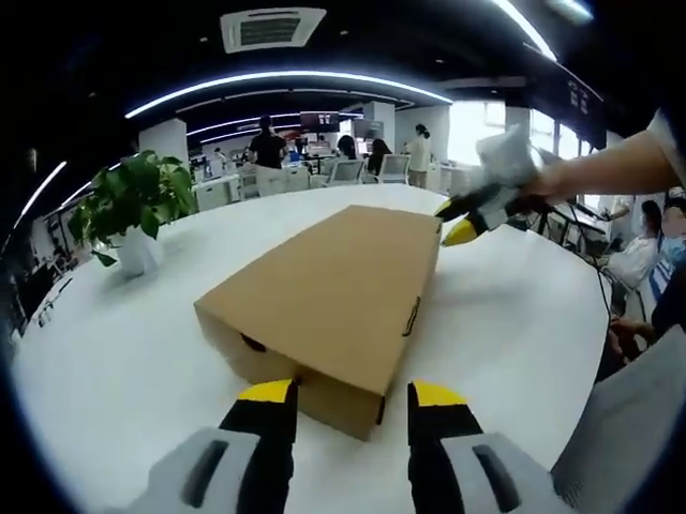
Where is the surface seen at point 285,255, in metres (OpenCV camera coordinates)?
(-0.061, -0.021, 0.193)

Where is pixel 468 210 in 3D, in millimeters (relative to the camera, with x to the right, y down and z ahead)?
(180, -108, 310)

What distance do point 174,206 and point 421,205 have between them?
0.78 metres

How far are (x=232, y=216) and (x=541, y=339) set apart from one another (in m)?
0.89

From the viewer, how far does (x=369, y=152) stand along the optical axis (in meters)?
3.31

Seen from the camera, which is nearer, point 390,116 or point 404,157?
point 404,157

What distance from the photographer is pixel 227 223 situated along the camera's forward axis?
638 mm

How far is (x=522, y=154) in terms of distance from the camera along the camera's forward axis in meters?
0.19

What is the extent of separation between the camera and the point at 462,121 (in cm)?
373.5

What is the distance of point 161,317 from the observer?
0.26 meters

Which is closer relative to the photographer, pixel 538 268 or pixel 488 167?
pixel 488 167

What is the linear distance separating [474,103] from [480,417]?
18.534 feet

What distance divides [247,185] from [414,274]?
305.8cm

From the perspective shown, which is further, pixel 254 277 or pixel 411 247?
pixel 411 247

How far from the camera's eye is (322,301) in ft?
0.47

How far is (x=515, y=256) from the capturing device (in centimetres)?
42.6

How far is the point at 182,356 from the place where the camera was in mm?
203

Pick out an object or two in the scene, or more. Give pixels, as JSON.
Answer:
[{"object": "bare forearm", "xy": [611, 166]}]
